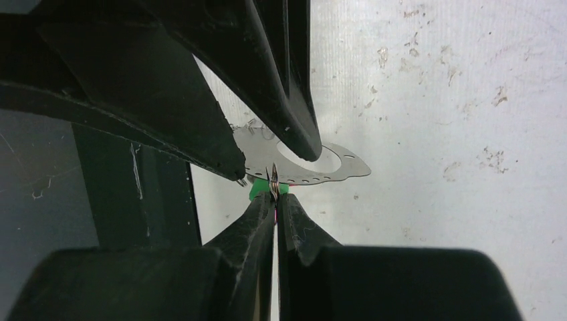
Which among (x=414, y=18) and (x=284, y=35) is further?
(x=414, y=18)

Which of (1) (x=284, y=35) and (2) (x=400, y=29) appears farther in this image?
(2) (x=400, y=29)

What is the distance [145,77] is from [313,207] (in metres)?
0.296

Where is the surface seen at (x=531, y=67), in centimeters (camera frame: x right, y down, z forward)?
(26.2, -9.7, 30.0)

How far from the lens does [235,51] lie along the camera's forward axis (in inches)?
2.79

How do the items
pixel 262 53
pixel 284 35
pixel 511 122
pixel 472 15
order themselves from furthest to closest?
1. pixel 511 122
2. pixel 472 15
3. pixel 284 35
4. pixel 262 53

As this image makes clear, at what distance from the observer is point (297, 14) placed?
10.9 cm

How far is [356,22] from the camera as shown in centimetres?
30.1

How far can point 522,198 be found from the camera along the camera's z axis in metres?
0.331

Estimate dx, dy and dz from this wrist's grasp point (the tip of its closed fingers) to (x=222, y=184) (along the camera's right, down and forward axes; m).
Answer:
(-0.067, 0.011, 0.201)

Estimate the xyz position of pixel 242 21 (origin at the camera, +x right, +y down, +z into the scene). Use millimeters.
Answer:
(-9, -30, 64)

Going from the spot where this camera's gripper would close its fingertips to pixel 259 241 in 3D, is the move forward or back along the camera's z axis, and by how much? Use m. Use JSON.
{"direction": "back", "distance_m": 0.062}

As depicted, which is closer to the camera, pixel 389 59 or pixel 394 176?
pixel 389 59

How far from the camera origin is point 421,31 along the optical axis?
299 millimetres

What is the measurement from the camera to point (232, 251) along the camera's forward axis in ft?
0.235

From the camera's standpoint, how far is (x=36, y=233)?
381 mm

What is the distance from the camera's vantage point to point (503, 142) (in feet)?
1.046

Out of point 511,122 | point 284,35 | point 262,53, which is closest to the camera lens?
point 262,53

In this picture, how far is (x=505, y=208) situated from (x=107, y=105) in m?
0.408

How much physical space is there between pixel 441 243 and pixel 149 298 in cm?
39.1

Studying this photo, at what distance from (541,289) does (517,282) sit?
1.17 inches

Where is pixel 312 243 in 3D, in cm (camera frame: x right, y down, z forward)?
(0.8, 2.3, 7.9)

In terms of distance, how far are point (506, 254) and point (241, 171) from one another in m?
0.376

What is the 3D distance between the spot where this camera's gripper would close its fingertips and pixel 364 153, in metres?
0.208

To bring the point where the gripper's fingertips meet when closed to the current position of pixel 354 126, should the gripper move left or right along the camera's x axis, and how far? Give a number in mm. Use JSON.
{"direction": "right", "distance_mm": 85}

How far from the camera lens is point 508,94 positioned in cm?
30.7

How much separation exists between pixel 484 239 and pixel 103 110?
410 millimetres
